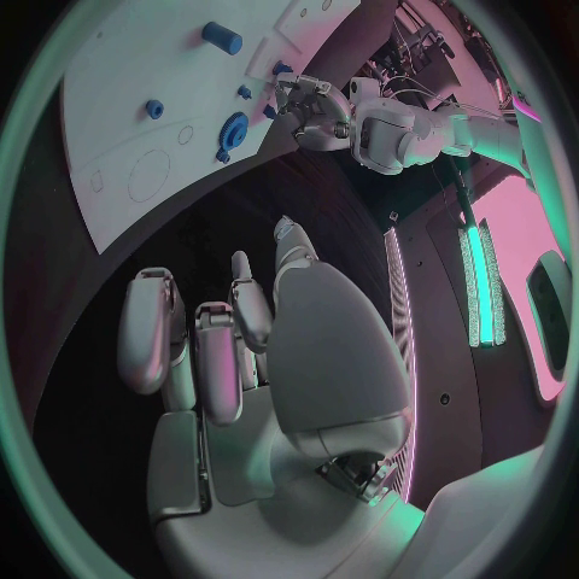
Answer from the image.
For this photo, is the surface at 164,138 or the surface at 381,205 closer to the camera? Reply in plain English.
The nearer one is the surface at 164,138.
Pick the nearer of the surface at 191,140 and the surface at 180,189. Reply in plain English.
The surface at 191,140, I think.
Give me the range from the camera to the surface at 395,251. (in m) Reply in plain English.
Looks like 1.94 m.
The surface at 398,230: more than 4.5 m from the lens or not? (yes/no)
No.
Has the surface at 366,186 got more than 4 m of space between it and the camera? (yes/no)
No.
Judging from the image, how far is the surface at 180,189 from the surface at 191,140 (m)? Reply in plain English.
0.08 m or so.
